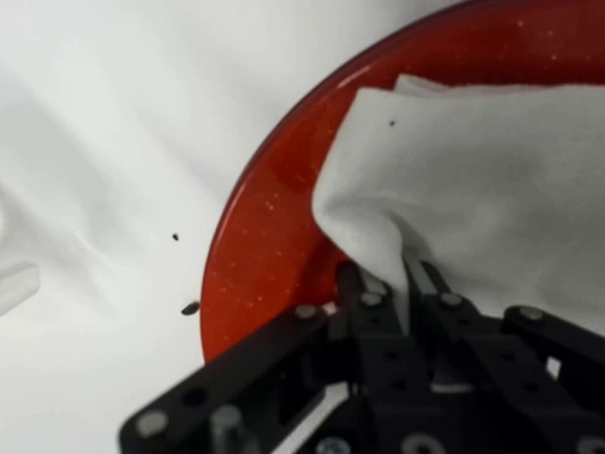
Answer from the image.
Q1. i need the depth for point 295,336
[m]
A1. 0.112 m.

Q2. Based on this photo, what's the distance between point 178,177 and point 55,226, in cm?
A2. 8.0 cm.

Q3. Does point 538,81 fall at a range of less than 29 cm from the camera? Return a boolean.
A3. True

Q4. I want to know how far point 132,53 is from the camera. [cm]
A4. 18.5 cm.

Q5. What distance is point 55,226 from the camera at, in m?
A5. 0.233 m.

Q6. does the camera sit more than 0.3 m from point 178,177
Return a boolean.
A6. False

